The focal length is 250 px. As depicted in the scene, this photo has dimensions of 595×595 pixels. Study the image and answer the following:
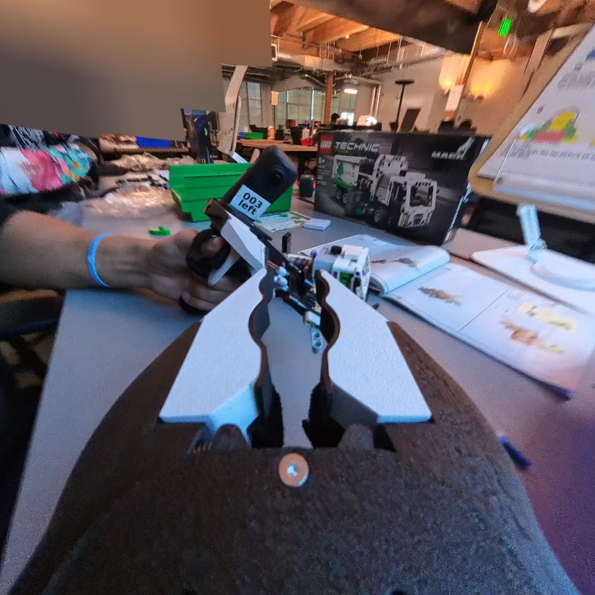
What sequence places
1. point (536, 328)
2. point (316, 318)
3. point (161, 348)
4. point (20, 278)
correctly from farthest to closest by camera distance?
point (20, 278)
point (536, 328)
point (161, 348)
point (316, 318)

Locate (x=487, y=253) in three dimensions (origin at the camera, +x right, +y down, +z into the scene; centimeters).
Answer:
(35.5, -8.3, 46.8)

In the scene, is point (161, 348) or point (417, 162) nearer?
point (161, 348)

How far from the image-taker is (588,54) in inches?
13.14

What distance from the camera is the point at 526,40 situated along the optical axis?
15.617 ft

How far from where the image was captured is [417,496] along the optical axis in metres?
0.046

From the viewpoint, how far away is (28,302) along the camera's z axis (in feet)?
1.267

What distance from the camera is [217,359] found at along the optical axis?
7.9 cm

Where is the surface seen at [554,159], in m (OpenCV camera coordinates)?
(0.340, -0.183, 0.329)

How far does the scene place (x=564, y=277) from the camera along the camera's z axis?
1.236 feet

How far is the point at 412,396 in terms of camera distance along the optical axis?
68 millimetres

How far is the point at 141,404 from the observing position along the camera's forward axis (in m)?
0.066

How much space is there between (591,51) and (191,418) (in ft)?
2.010

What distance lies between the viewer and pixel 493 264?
0.428 m

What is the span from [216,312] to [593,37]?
607 mm

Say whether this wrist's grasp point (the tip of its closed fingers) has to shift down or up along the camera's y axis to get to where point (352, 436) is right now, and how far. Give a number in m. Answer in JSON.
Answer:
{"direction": "down", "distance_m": 0.047}

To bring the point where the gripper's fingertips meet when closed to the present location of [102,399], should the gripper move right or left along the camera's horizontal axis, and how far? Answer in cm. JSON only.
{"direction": "left", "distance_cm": 15.9}

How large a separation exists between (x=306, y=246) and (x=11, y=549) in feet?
1.492

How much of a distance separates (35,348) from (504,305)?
1.678m

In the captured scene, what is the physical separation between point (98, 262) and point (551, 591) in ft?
1.333

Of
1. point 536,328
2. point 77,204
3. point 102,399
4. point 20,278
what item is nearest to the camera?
point 102,399

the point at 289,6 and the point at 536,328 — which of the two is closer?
the point at 536,328

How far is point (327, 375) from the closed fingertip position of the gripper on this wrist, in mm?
88

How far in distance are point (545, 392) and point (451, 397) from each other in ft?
0.776

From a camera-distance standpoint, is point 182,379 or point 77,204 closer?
point 182,379

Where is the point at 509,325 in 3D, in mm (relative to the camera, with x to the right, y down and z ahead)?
(246, 32, 291)

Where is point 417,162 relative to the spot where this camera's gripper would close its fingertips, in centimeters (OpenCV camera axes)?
(23.0, -24.4, 32.5)
